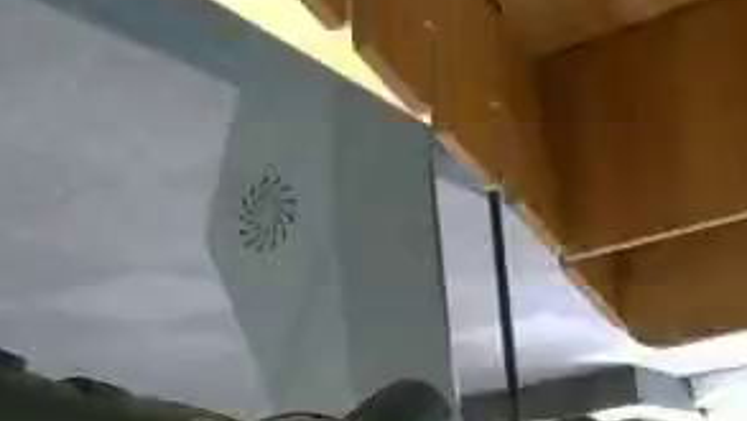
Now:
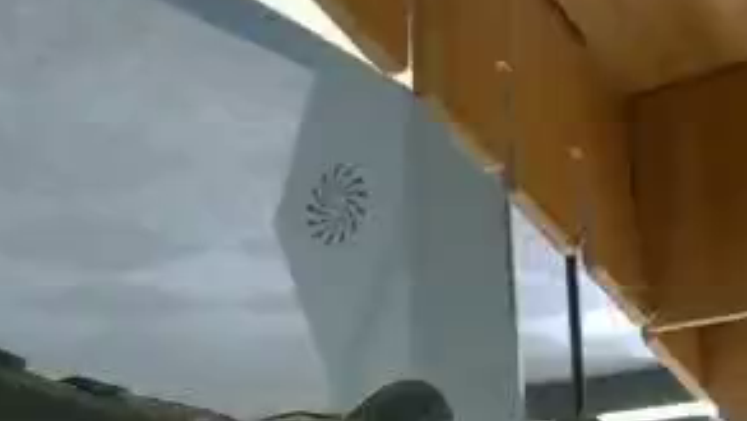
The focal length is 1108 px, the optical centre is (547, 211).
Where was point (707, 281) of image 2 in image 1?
[614, 214]
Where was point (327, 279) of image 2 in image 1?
[260, 287]
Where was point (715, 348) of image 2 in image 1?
[627, 274]
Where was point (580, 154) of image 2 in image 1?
[498, 105]
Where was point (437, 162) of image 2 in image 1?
[365, 168]
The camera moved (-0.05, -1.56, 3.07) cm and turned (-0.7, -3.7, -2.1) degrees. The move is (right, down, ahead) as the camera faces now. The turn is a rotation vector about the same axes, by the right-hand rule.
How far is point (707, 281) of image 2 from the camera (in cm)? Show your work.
Same point in image 1: (614, 214)
Lens distortion: small
Without the rotation = (614, 214) rotated by (0.7, 3.7, 2.1) degrees = (686, 204)
Disparity in y = 204 - 281 = -77 px
Pixels from centre = 204 - 211 = -7 px
Depth = (focal length · move down - pixels from centre · move ahead) / disparity = (1108 · (-1.56) - (-7) · 3.07) / (-77) = (-1728.48 - (-21.49)) / (-77) = -1706.99 / (-77) = 22.2 cm
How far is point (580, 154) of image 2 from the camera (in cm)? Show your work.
Same point in image 1: (498, 105)
Lens distortion: small
Without the rotation = (498, 105) rotated by (0.7, 3.7, 2.1) degrees = (574, 91)
Disparity in y = 91 - 154 = -63 px
Pixels from centre = 91 - 211 = -120 px
Depth = (focal length · move down - pixels from centre · move ahead) / disparity = (1108 · (-1.56) - (-120) · 3.07) / (-63) = (-1728.48 - (-368.4)) / (-63) = -1360.08 / (-63) = 21.6 cm
